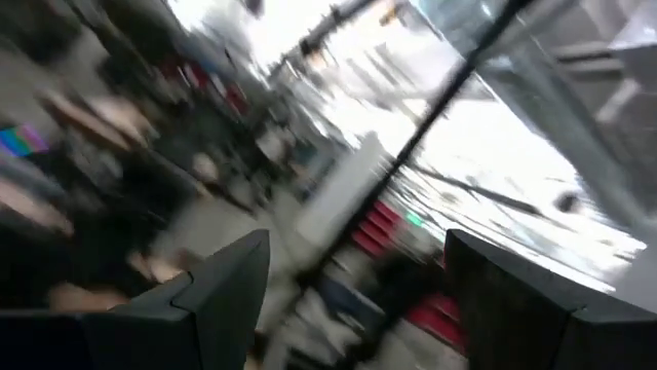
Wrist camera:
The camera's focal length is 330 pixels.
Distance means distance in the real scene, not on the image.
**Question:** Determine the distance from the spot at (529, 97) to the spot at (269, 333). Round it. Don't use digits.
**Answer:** two hundred seventy-eight centimetres

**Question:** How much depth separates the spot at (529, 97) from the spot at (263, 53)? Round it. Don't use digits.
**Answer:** one hundred fifty-six centimetres

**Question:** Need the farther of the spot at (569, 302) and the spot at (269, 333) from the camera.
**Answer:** the spot at (269, 333)

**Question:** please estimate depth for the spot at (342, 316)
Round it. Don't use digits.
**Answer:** two hundred eighty-six centimetres

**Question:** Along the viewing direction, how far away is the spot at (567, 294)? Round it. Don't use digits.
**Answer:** six centimetres

